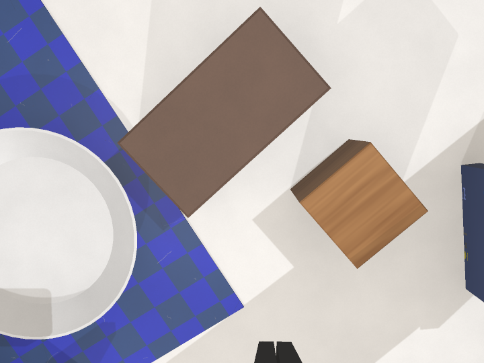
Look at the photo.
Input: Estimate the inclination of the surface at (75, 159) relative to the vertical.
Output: About 55 degrees.
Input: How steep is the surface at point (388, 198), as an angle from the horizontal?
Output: About 0 degrees.
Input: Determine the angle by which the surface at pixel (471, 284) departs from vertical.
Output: About 0 degrees.
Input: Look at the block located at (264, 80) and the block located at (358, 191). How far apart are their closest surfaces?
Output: About 3 cm.
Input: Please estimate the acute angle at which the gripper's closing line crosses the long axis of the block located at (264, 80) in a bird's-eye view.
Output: About 44 degrees.
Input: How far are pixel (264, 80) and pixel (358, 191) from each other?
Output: About 8 cm.
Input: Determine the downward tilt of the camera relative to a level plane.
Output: About 82 degrees.
